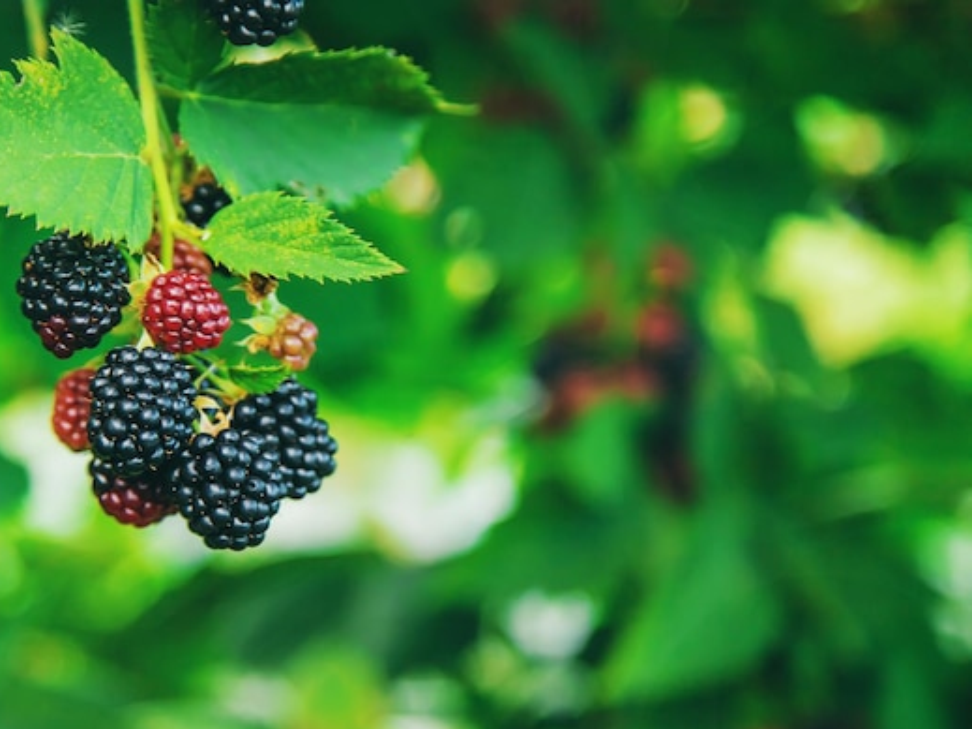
Between the blackberry cluster at x=199, y=454 and the green leaf at x=309, y=120, how far is it? Tell me briefly. Just about 74 millimeters.
How far do you reckon the ripe black blackberry at x=141, y=409 is from point x=261, y=173? Tell me briefly. Around 61 millimeters, point to point.
Tell me the distance from the camera to the ripe black blackberry at x=141, y=409. Tell me briefly. Roughly 369 millimeters.
Distance of point x=265, y=2 relative to point x=75, y=132? Tell me briefly. Approximately 48 millimeters.
The blackberry cluster at x=199, y=454 is how far from the camera? Tell me briefly. Looks like 392 millimeters.
Estimate how far from the lens the green leaf at x=309, y=120 is. Answer in a sentence. The camera is 420 millimeters from the green leaf at x=309, y=120.
What's the depth of point x=265, y=2 in this frame? Tell me briefly. Around 393 millimeters.
